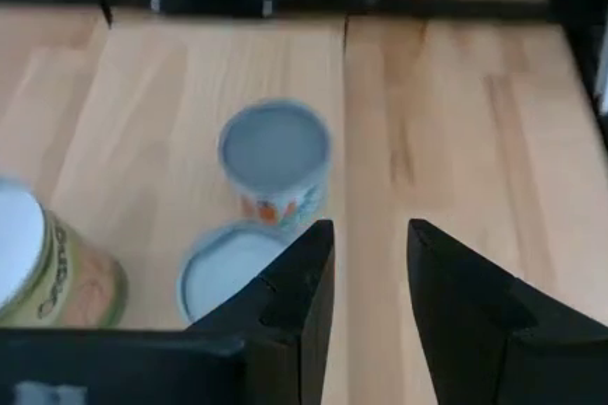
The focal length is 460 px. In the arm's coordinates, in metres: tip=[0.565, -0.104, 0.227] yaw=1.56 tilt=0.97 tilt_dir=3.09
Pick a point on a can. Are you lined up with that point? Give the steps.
Can: pixel (273, 138)
Where the gripper would land if lowered straight down: (322, 387)
Offset right in the picture ~ -0.035 m
Offset up in the picture ~ 0.120 m
Picture right, in the arm's axes = (cos(yaw), sin(yaw)) = (cos(1.56), sin(1.56)) = (0.011, 1.000)
Picture up, in the arm's axes = (-sin(yaw), cos(yaw)) = (-1.000, 0.011)
Move = offset right * picture right + offset up * picture up = -0.035 * (0.011, 1.000) + 0.120 * (-1.000, 0.011) = (-0.120, -0.034) m
Goal = tip + move = (0.565, -0.104) + (-0.120, -0.034) = (0.445, -0.138) m
Length of the move = sqrt((-0.120)**2 + (-0.034)**2) = 0.125 m
Lined up (within 0.02 m)? 0.125 >= 0.02, so no
